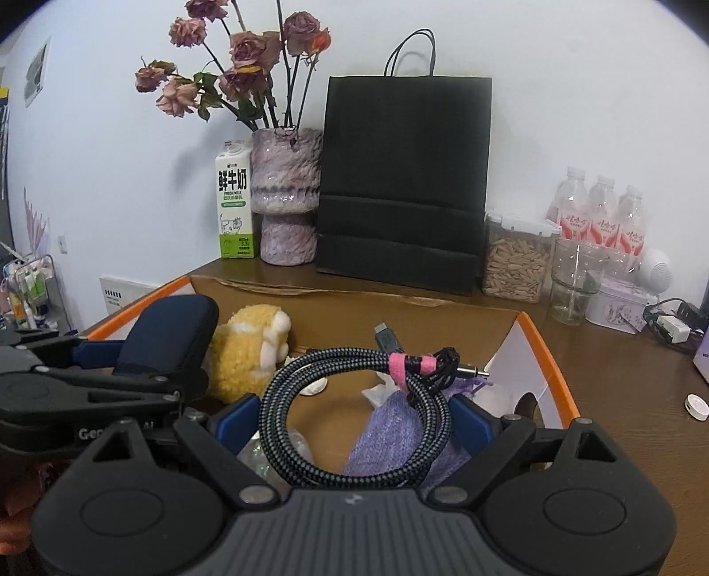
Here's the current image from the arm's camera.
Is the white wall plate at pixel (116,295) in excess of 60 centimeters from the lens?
yes
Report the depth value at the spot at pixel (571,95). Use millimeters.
around 370 millimeters
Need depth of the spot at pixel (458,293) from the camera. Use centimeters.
around 47.9 centimeters
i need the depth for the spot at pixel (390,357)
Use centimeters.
around 15.4 centimeters
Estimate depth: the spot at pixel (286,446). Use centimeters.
around 11.8 centimeters
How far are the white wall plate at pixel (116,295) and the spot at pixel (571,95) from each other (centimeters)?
around 141.5 centimeters
